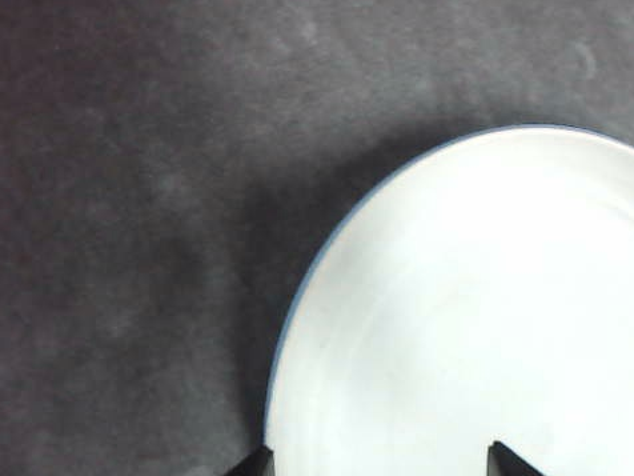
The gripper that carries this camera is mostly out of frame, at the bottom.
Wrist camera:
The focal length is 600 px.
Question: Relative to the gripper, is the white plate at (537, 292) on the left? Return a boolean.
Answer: False

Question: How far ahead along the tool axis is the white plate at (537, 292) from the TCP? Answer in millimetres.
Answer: 110 millimetres in the pointing direction.

